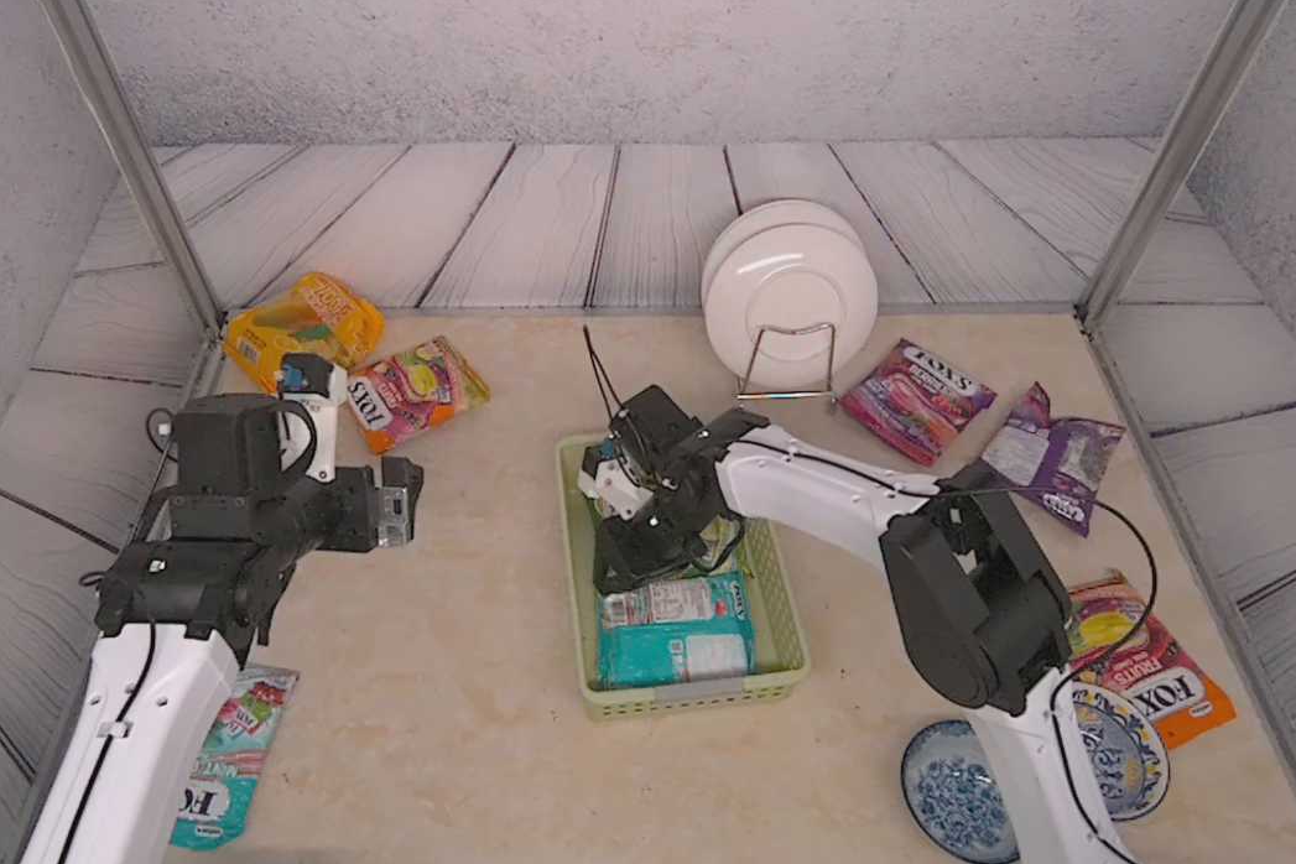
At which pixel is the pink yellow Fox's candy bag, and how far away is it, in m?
(393, 399), 1.121 m
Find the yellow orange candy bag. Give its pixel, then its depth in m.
(323, 318), 1.174 m
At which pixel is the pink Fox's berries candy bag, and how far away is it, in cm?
(914, 402), 111.0 cm
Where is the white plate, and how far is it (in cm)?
(790, 286), 104.0 cm
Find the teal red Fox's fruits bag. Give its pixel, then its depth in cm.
(222, 789), 82.5 cm
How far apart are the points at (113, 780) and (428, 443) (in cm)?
66.7
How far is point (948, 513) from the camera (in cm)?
61.7
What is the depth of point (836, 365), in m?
1.097
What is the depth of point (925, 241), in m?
1.190
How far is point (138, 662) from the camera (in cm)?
48.4
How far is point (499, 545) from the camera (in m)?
1.020
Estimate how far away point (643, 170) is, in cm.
110.1
